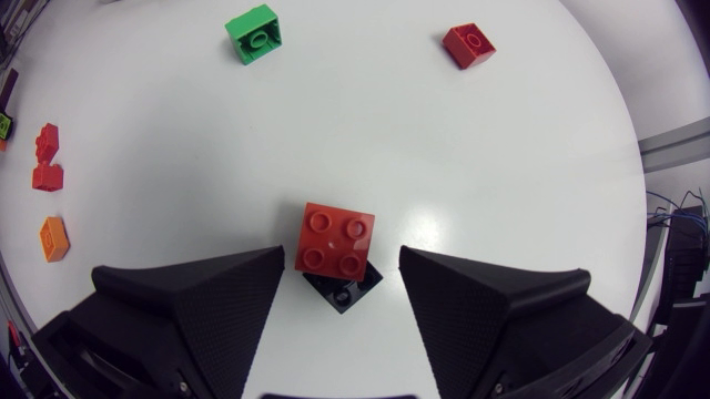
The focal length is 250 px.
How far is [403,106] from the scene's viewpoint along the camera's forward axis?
0.539ft

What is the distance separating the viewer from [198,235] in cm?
13.9

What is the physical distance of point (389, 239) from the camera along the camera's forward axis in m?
0.152

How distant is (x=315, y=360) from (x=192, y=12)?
300 millimetres

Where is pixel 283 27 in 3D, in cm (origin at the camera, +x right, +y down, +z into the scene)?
(-4.8, -12.4, 16.4)

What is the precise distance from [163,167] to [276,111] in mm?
89

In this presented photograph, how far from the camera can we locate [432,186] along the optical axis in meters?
0.159

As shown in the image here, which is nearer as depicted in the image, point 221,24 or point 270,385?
point 270,385

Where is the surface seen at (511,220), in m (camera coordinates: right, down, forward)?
(0.129, 0.026, 0.164)

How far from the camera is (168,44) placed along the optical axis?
151mm

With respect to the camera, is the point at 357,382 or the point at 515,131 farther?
the point at 515,131

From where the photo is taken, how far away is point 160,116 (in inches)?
5.68

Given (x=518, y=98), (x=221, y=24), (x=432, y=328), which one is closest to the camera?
(x=432, y=328)

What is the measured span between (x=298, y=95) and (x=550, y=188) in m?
0.226

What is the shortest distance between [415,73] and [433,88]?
0.056 ft

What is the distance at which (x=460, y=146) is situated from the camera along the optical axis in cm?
16.6

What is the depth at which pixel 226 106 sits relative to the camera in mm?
151

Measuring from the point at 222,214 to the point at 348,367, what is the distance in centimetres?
13.0

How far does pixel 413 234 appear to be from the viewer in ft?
0.504

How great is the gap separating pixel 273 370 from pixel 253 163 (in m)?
0.139

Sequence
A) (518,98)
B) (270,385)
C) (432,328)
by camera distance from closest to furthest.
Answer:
1. (432,328)
2. (270,385)
3. (518,98)

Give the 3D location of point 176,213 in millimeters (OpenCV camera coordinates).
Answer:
(-110, 17, 138)

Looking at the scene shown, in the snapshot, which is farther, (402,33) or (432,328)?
(402,33)
